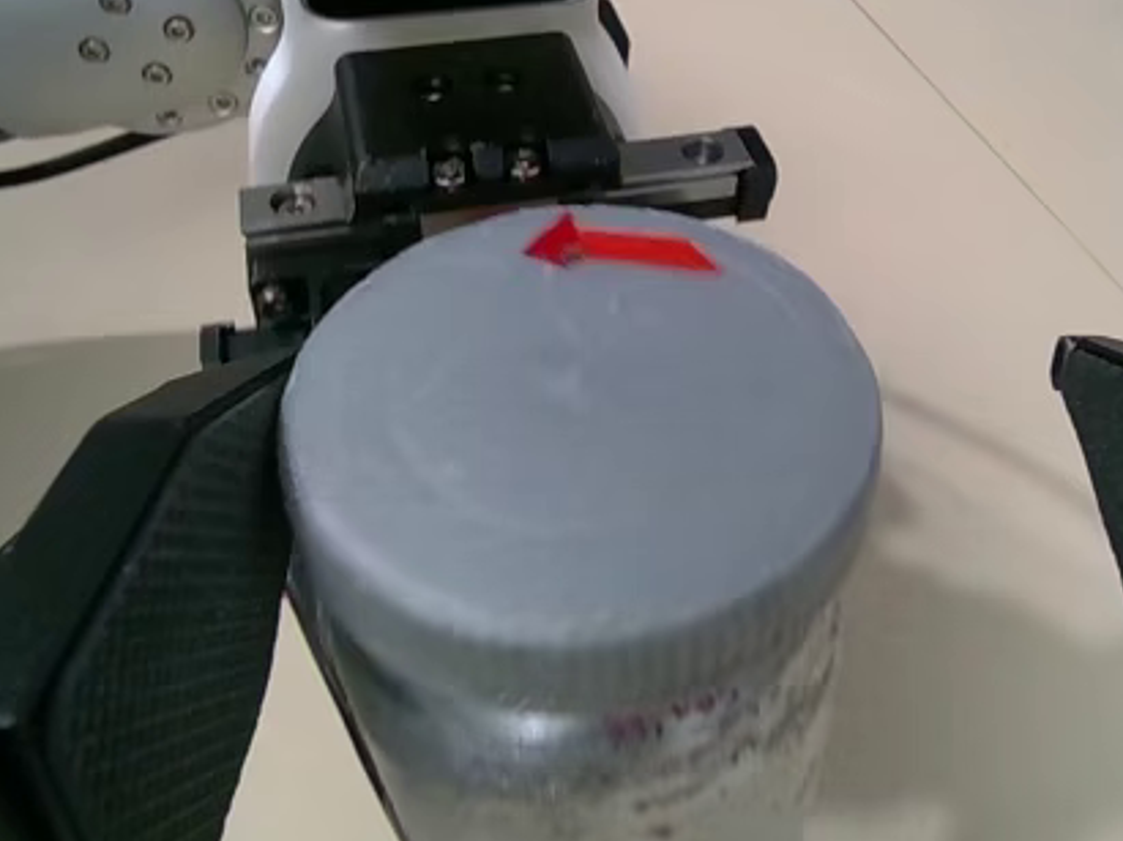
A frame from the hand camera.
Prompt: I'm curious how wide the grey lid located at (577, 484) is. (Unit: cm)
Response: 4.6 cm

